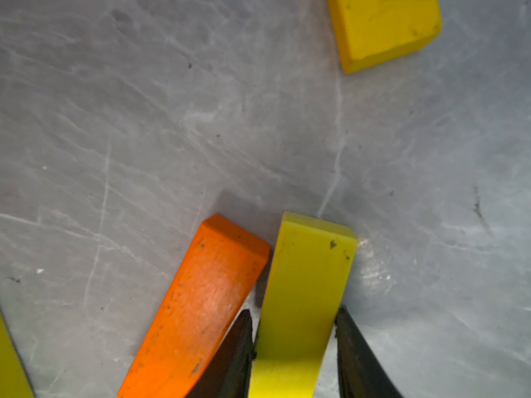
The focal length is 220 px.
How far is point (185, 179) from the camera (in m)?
0.095
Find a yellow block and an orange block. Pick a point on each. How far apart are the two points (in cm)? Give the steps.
Yellow block: at (308, 283), depth ≈ 8.4 cm
Orange block: at (204, 303), depth ≈ 8.9 cm
Gap across the image ≈ 4.2 cm
Depth gap = 8.9 − 8.4 = 0.5 cm
Straight-line distance = √(gap across the image² + depth gap²) = √(4.2² + 0.5²) = 4.2 cm
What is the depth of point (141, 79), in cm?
8.9
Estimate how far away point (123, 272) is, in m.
0.104
